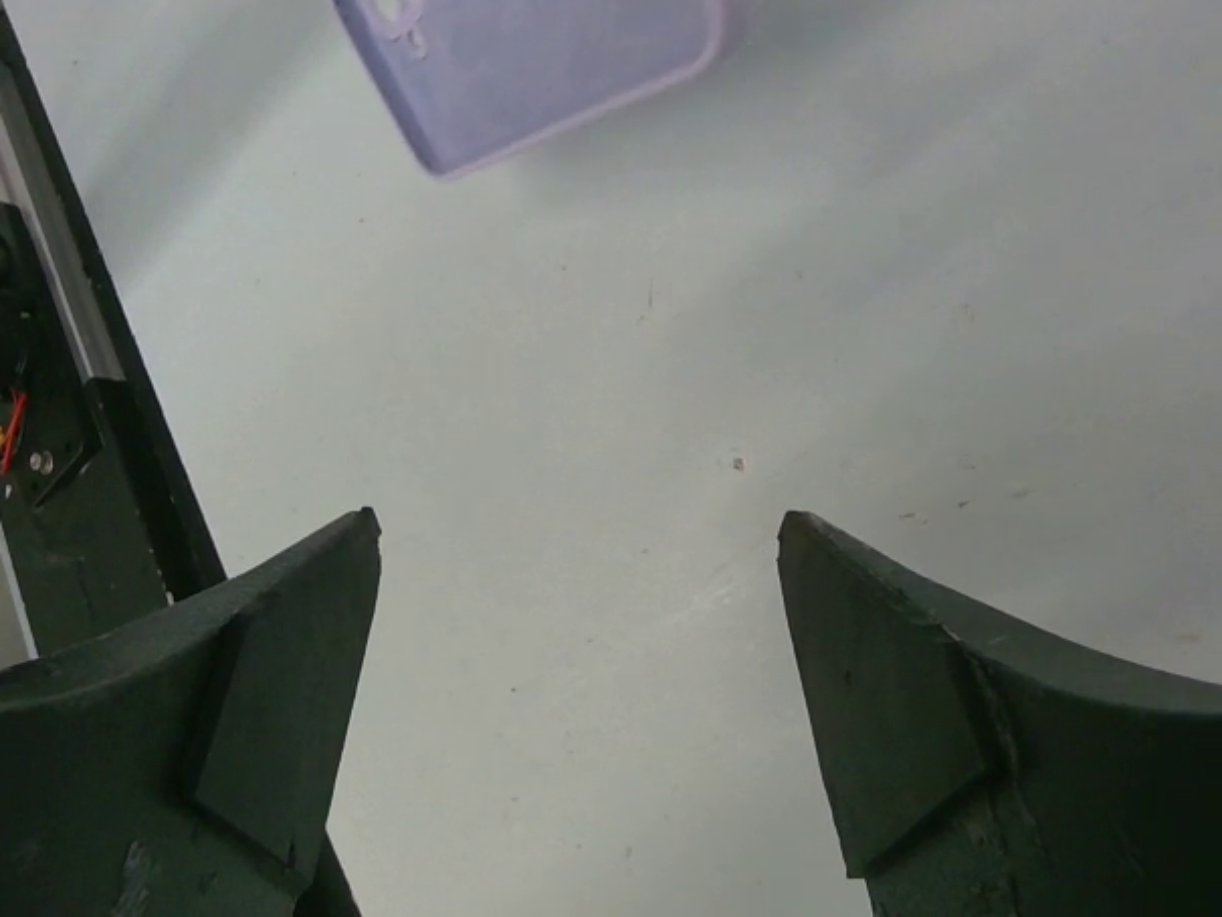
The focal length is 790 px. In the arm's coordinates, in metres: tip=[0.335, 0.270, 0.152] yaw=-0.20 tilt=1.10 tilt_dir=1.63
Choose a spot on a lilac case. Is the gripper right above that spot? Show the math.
Lilac case: at (578, 33)
Spot straight below the gripper: (765, 538)
Offset right in the picture: about -0.016 m
Offset up in the picture: about 0.129 m
Picture right, in the arm's axes = (cos(yaw), sin(yaw)) = (cos(-0.20), sin(-0.20)) = (0.980, -0.199)
Picture up, in the arm's axes = (-sin(yaw), cos(yaw)) = (0.199, 0.980)
Move = offset right * picture right + offset up * picture up = -0.016 * (0.980, -0.199) + 0.129 * (0.199, 0.980) = (0.010, 0.130) m
Goal = tip + move = (0.335, 0.270) + (0.010, 0.130) = (0.345, 0.400) m
Distance to move = sqrt(0.010^2 + 0.130^2) = 0.130 m
Lined up (within 0.02 m)? 0.130 >= 0.02, so no
